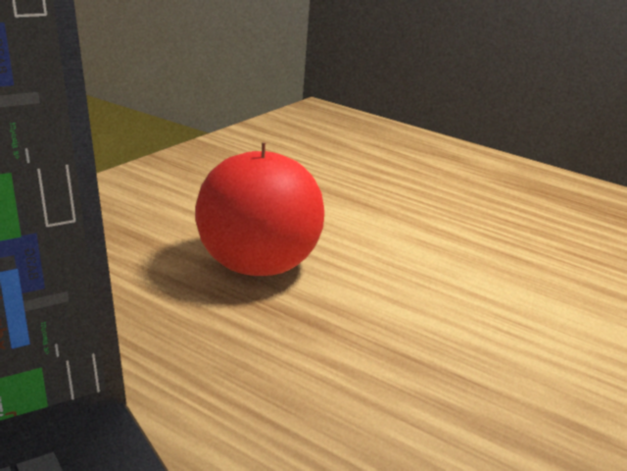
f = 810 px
Find the depth of the spot at pixel (424, 349). 47.3 cm
Pick the farther one: the spot at pixel (67, 313) or the spot at pixel (357, 289). the spot at pixel (357, 289)
Which one is closer up, the spot at pixel (590, 180) or the spot at pixel (56, 331)? the spot at pixel (56, 331)
